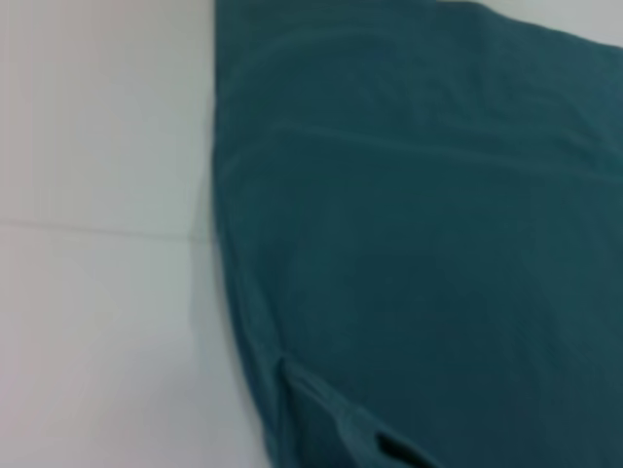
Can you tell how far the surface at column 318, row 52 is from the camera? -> 17.8 inches.
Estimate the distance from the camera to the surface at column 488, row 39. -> 21.4 inches.
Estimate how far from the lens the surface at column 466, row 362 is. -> 11.2 inches.
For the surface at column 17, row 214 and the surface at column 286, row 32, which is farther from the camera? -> The surface at column 286, row 32.
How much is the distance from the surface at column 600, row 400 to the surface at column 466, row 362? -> 2.7 inches.
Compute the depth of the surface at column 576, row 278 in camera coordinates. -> 13.7 inches.
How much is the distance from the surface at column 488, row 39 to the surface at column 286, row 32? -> 7.9 inches.
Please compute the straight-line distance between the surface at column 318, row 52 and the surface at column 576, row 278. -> 9.6 inches.
